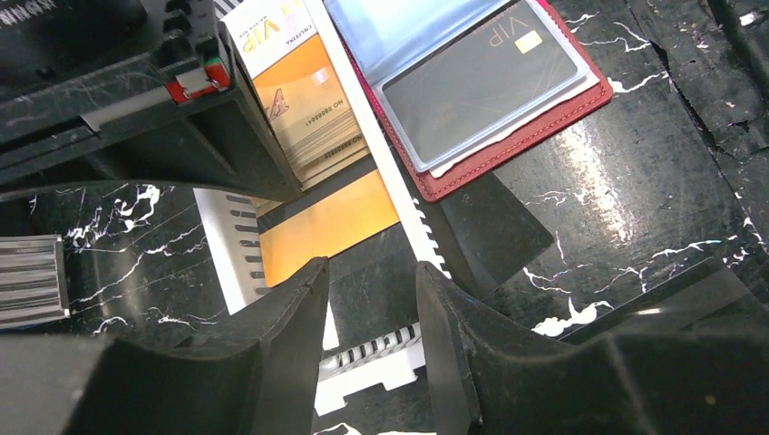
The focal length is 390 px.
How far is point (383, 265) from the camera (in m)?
0.197
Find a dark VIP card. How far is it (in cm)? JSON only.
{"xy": [487, 74], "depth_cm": 20.0}
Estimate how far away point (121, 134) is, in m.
0.134
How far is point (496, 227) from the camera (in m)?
0.198
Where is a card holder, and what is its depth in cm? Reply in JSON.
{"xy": [572, 109], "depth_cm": 18.9}
